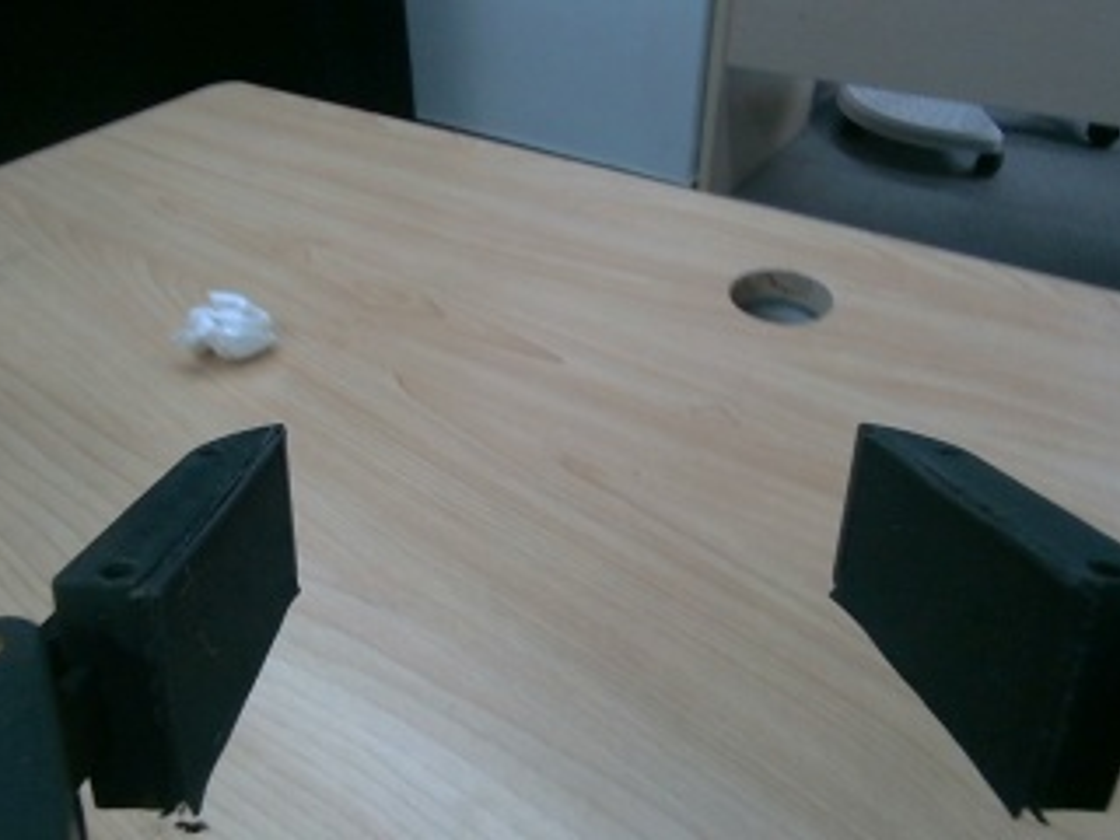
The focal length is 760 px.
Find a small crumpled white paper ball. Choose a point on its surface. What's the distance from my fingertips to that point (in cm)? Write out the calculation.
Where the fingertips would meet: at (562, 463), depth ~ 11.2 cm
Small crumpled white paper ball: at (225, 327), depth ~ 35.2 cm
Forward = object depth - fingertip depth = 35.2 - 11.2 = 24.0 cm
Right of the fingertips ~ -13.7 cm
Down from the fingertips ~ -4.9 cm
Straight-line distance = sqrt(forward**2 + right**2 + down**2) = sqrt(24.0**2 + (-13.7)**2 + (-4.9)**2) = 28.1 cm
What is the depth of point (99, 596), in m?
0.062
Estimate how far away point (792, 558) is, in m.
0.266
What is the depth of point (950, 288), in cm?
37.7
